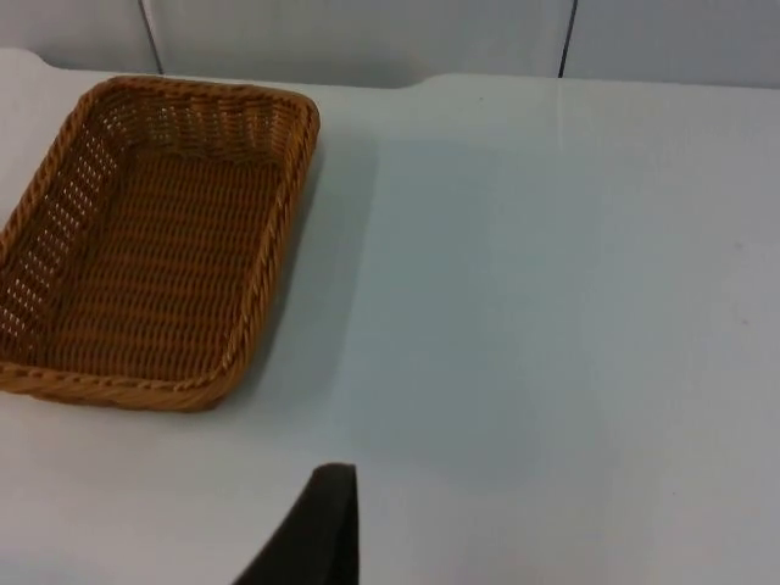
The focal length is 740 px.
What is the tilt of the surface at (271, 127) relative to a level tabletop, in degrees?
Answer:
around 76 degrees
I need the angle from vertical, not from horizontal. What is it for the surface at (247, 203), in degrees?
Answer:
around 89 degrees
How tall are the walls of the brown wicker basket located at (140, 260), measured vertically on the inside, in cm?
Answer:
around 5.5 centimeters
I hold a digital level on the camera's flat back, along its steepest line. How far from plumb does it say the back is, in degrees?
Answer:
around 53 degrees
